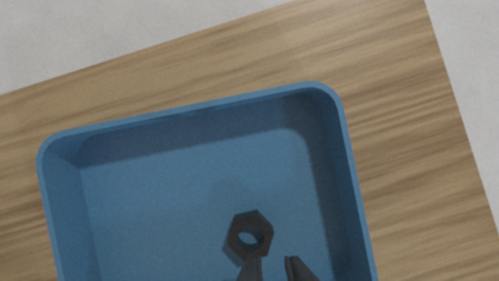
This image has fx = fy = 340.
Report the distance the nut located at column 247, row 247 lies ahead of the fingertips along the gripper's heading. (in cm) Leave out the unit. 4.3
To center the gripper on the tray located at column 198, row 186, go left or right? left
Would the tool's pointing direction hit within 1 centimeter of the surface at column 231, row 234? (Y/N) N
Gripper-to-surface at column 358, row 164 alignment offset, please. (in cm) right: 5.9, up: 4.1
